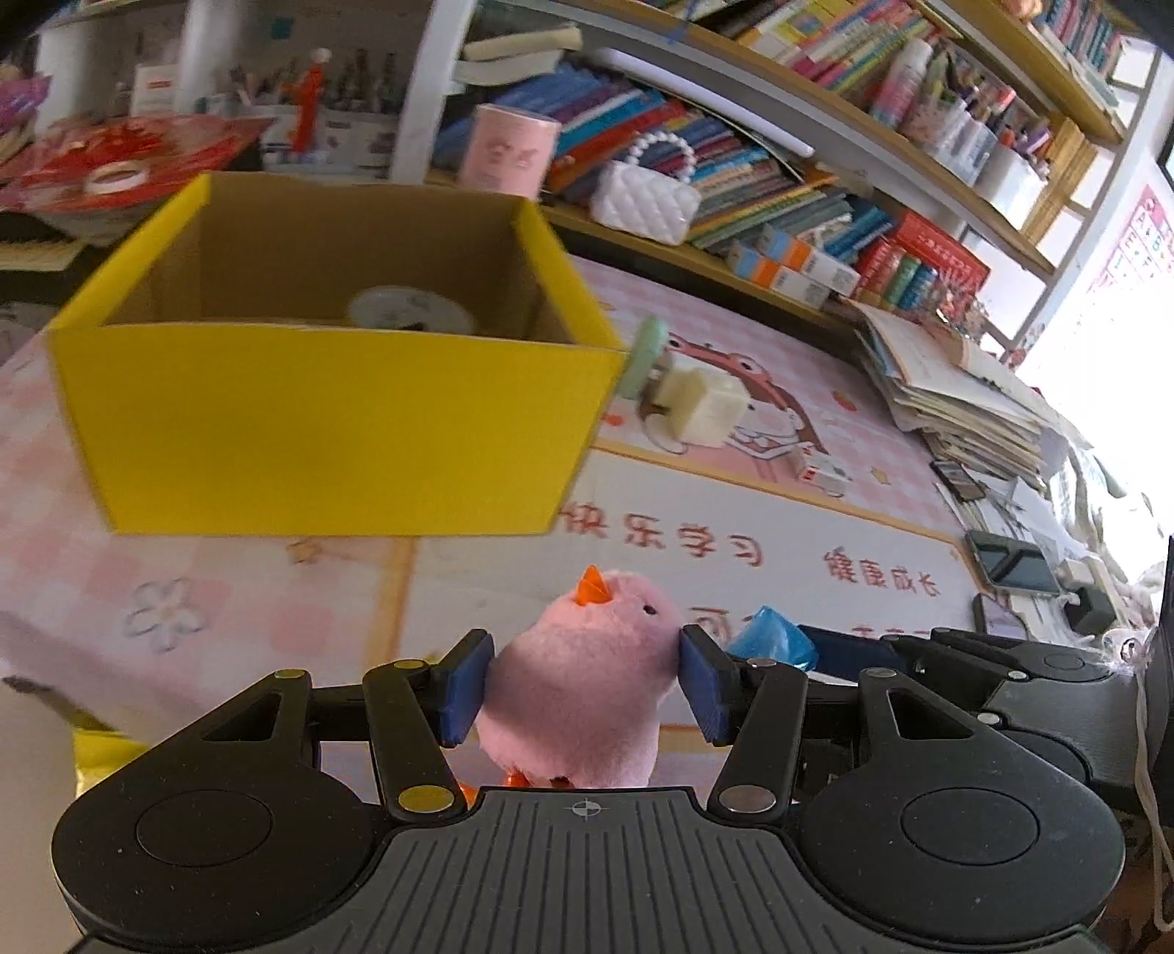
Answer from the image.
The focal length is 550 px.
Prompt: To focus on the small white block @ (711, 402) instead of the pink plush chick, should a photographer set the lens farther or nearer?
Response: farther

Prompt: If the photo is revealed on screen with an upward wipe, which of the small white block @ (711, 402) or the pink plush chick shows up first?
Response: the pink plush chick

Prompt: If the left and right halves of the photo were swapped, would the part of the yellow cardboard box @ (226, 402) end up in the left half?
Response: no

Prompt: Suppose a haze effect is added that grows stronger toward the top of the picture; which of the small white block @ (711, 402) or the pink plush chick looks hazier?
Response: the small white block

